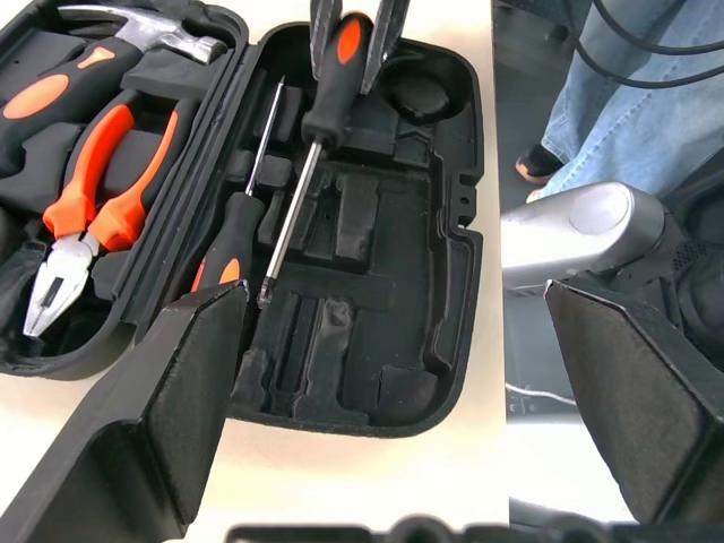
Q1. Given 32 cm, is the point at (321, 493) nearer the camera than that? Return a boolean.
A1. True

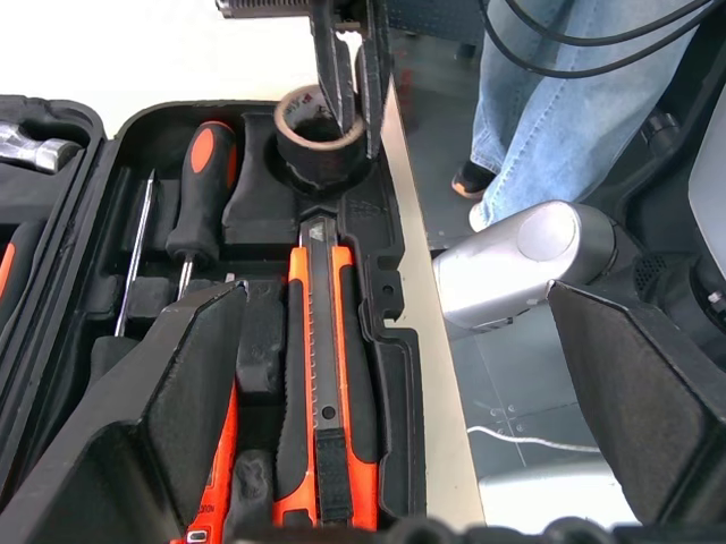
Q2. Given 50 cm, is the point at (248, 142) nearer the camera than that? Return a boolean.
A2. True

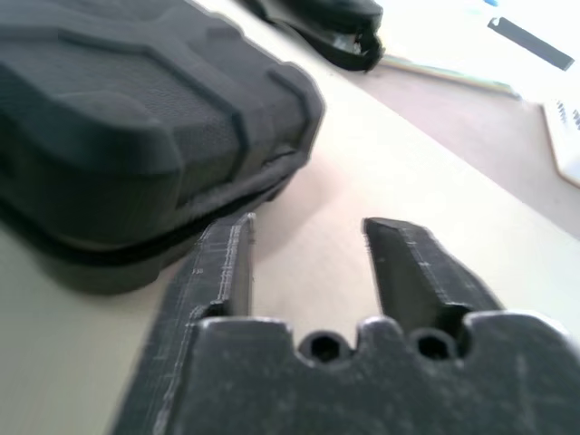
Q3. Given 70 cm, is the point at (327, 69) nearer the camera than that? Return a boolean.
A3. True

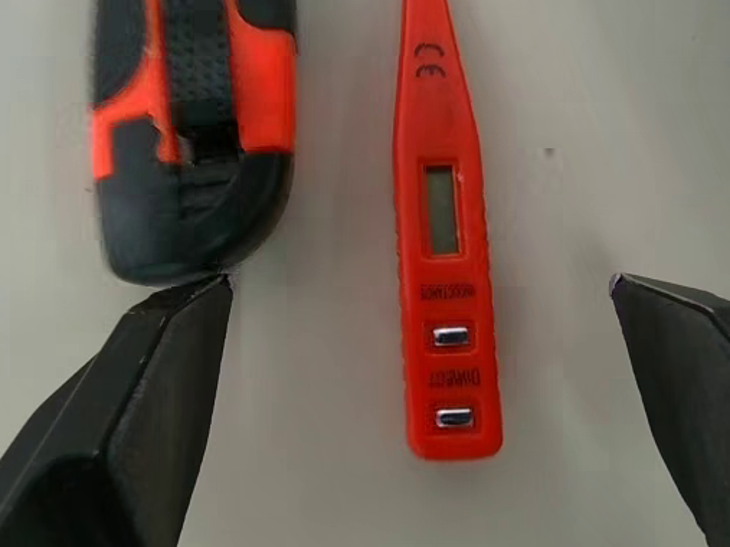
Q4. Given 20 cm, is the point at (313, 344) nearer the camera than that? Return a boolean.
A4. True

